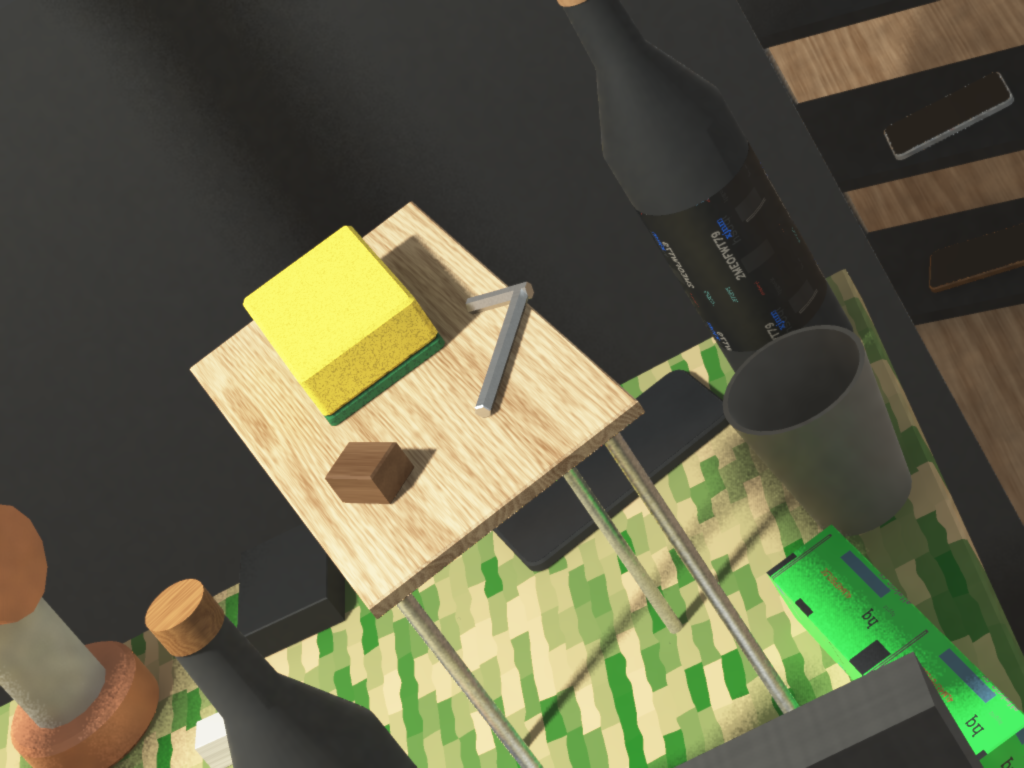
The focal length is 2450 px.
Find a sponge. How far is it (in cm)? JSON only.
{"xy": [343, 324], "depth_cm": 111.1}
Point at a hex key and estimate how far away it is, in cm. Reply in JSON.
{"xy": [504, 338], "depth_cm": 108.2}
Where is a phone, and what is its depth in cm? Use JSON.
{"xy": [654, 444], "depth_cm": 149.0}
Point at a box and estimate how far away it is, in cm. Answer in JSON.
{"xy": [288, 591], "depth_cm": 154.3}
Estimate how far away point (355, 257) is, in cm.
115.1
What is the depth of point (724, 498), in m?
1.43
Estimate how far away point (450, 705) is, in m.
1.42
